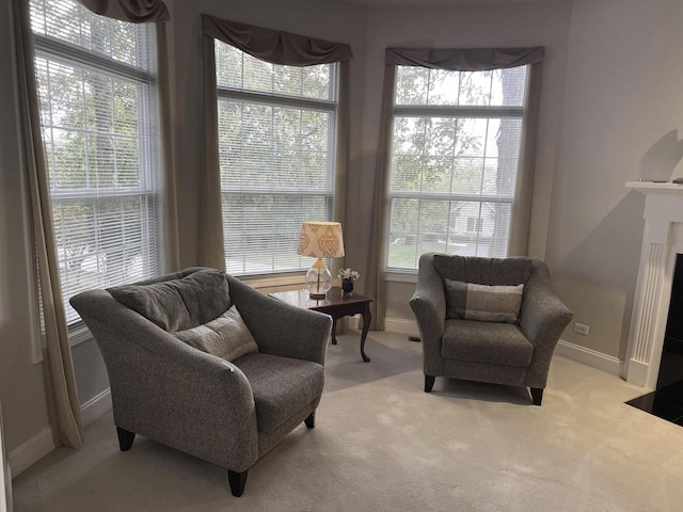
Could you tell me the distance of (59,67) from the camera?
2520 mm

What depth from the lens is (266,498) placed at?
2.17 metres

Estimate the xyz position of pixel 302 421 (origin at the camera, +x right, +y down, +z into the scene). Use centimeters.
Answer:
(-21, 90, 260)

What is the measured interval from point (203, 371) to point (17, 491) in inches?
39.6

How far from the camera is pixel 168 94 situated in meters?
3.21

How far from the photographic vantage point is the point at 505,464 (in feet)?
8.20

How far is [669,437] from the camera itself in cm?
283

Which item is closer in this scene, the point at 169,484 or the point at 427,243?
the point at 169,484

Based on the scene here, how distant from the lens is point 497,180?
427cm

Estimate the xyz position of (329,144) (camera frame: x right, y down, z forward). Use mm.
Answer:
(-109, -990, 4273)

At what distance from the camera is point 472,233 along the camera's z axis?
439 centimetres

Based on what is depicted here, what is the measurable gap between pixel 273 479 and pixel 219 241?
1.92 metres

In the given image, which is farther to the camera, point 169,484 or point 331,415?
point 331,415

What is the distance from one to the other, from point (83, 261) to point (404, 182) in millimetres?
2738

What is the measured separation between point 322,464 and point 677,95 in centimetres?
341

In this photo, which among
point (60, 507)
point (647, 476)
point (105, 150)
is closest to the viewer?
point (60, 507)

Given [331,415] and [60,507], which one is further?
[331,415]

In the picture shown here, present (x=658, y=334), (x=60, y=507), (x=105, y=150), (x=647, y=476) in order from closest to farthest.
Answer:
(x=60, y=507) → (x=647, y=476) → (x=105, y=150) → (x=658, y=334)

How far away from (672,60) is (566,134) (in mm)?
874

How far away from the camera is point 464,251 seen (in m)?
4.42

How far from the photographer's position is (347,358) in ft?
12.7

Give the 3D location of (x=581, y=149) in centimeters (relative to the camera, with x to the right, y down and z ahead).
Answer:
(197, -87, 395)

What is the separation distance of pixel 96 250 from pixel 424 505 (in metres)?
2.28
